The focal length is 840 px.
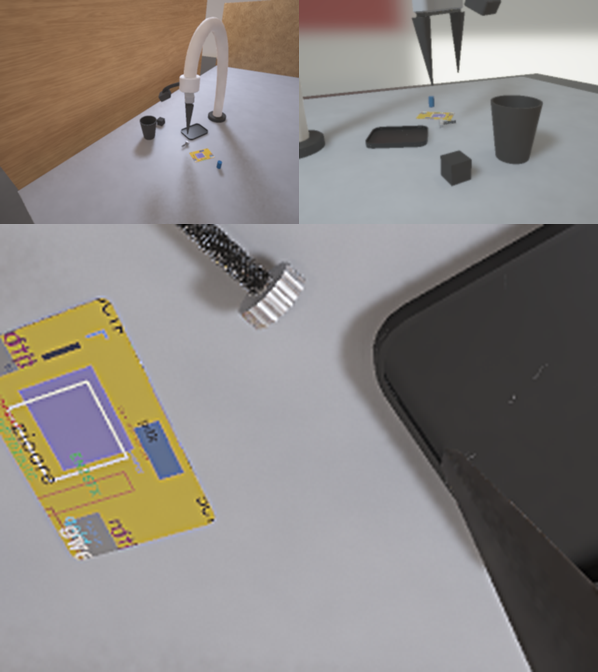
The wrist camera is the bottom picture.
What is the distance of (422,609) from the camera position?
0.988 ft

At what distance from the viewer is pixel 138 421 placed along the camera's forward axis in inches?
10.22

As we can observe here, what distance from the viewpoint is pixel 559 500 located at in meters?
0.27

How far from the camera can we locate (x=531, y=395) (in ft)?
0.83

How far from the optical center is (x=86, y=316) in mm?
240
